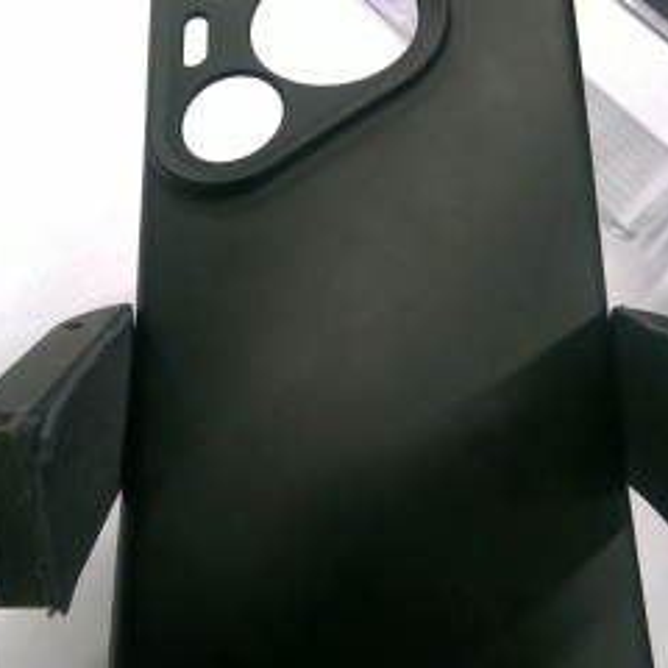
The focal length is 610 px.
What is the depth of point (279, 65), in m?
0.258
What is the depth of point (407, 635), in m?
0.085
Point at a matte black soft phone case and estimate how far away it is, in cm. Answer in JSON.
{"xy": [377, 507], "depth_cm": 8.8}
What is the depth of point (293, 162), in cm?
9.9
